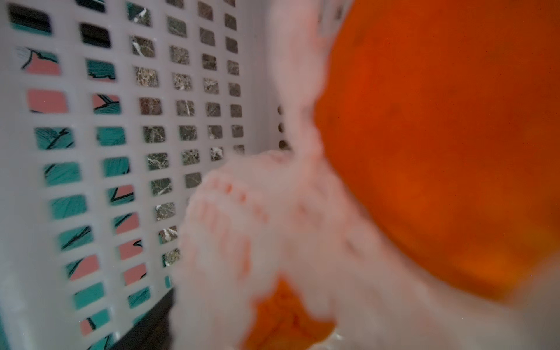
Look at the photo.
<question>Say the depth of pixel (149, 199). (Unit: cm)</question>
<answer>Depth: 8.5cm.</answer>
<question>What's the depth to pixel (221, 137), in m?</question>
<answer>Roughly 0.109m from the viewpoint.</answer>
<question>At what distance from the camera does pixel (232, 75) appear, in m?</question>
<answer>Pixel (232, 75) sits about 0.109m away.</answer>
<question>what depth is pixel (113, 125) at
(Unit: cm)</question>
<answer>7.4cm, roughly.</answer>
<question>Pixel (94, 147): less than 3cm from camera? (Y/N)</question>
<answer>N</answer>
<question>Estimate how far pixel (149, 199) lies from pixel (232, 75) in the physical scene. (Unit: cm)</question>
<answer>Estimated: 7.2cm.</answer>
